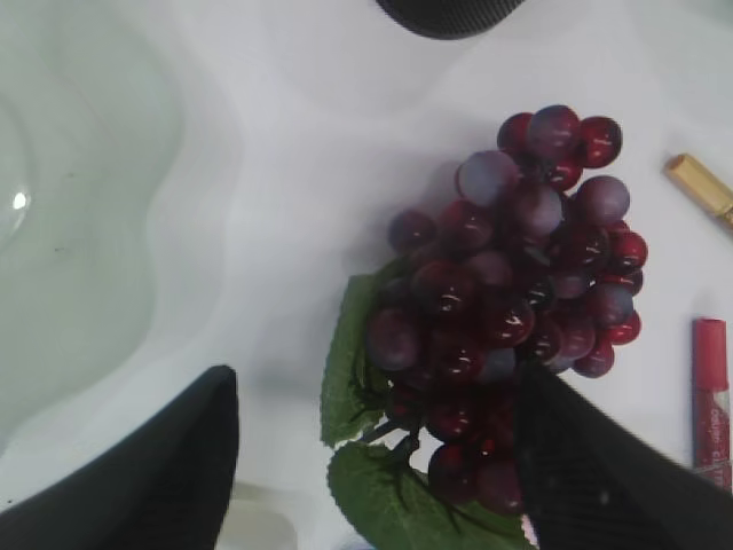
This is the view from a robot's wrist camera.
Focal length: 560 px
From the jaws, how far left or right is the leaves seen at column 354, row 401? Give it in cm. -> left: 0.7 cm
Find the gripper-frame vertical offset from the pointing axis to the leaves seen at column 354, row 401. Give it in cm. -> down: 3.7 cm
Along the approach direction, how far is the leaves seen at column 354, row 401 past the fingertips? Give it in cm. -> about 5.2 cm
